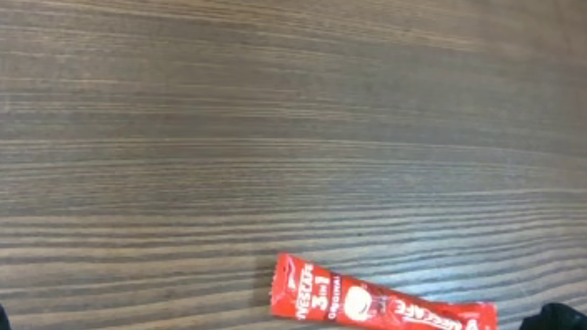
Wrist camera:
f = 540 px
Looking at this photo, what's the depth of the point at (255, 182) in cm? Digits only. 31.5
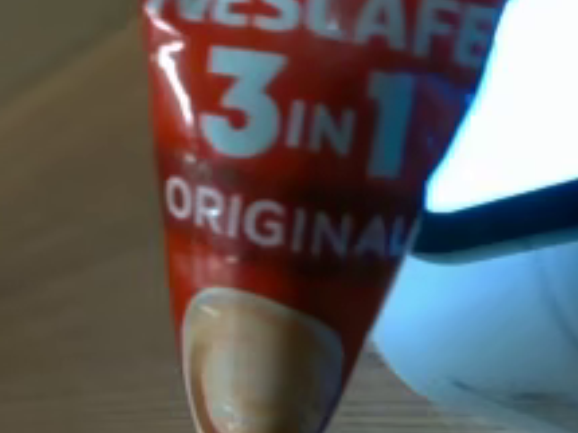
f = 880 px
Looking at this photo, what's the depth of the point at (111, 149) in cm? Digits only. 33.8
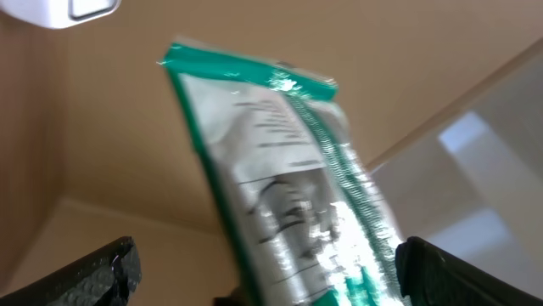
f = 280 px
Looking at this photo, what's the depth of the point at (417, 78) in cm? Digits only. 55.8
